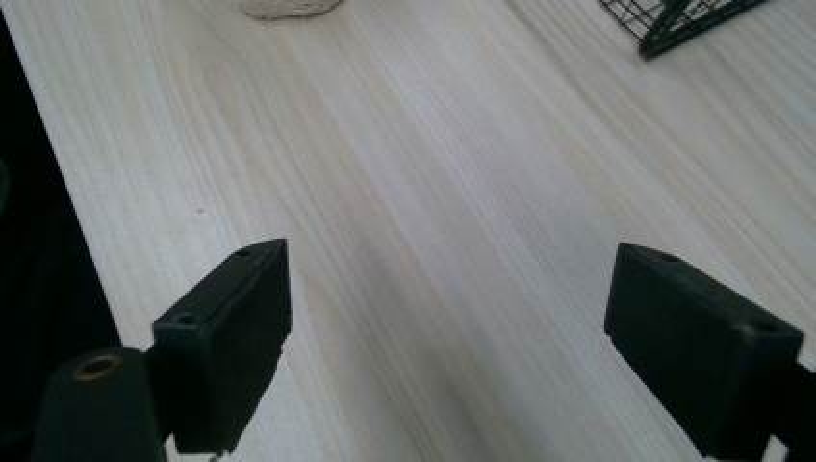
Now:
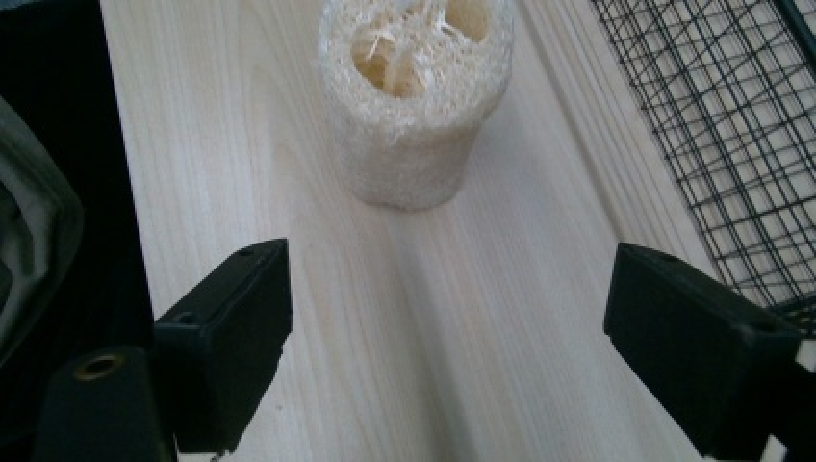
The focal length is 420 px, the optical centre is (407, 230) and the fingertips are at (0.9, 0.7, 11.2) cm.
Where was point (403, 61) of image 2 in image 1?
out of view
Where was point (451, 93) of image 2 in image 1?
out of view
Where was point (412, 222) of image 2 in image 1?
[310, 31]
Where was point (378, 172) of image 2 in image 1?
out of view
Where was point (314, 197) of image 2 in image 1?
[207, 24]
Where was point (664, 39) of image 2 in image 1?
out of view
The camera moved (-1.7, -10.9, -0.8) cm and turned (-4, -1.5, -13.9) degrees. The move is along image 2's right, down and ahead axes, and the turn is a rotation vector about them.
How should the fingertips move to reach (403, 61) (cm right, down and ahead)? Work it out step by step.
Same point in image 1: out of view, so can't triangulate
Estimated depth ≈ 12.3 cm
Right of the camera = (x - centre x) * depth / focal length = (403 - 407) * 12.3 / 420 = -0.1 cm
Down from the camera = (y - centre y) * depth / focal length = (61 - 230) * 12.3 / 420 = -4.9 cm
Offset = (right, down, depth) - fingertips = (-0.1, -4.9, 12.3) - (0.9, 0.7, 11.2) = (-1.0, -5.6, 1.1) cm
Between the fingers? no
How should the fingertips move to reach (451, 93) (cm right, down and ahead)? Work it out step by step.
Same point in image 1: out of view, so can't triangulate
Estimated depth ≈ 12.1 cm
Right of the camera = (x - centre x) * depth / focal length = (451 - 407) * 12.1 / 420 = 1.3 cm
Down from the camera = (y - centre y) * depth / focal length = (93 - 230) * 12.1 / 420 = -3.9 cm
Offset = (right, down, depth) - fingertips = (1.3, -3.9, 12.1) - (0.9, 0.7, 11.2) = (0.4, -4.6, 0.9) cm
Between the fingers? no
